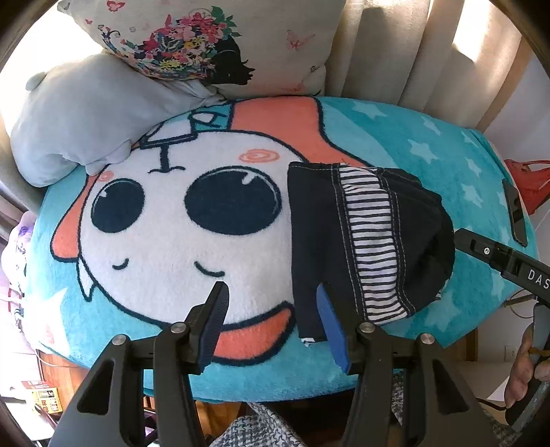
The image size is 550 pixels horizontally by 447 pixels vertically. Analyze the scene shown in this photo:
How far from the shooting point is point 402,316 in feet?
0.451

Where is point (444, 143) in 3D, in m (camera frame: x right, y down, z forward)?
(0.329, -0.167, 0.280)

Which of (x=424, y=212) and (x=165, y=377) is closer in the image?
(x=165, y=377)

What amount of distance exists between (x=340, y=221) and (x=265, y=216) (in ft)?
0.275

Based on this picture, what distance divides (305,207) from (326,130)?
0.529ft

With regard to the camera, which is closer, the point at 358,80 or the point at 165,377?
the point at 165,377

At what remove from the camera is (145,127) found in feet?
0.861

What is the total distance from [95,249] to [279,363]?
26.0cm

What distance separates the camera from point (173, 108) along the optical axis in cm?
26.4

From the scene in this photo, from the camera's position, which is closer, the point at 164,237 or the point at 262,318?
the point at 262,318

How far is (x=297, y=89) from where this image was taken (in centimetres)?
28.5

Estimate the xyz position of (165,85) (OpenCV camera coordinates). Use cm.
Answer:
(-16.5, -22.2, 23.4)

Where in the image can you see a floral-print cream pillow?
(220, 45)

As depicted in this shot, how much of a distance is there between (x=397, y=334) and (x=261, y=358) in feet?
0.455

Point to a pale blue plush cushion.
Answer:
[86, 116]

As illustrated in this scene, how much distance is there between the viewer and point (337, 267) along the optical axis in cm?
16.0

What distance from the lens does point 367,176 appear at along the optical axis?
0.168 m

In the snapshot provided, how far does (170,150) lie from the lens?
0.260 metres

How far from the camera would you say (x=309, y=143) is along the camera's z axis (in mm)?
259
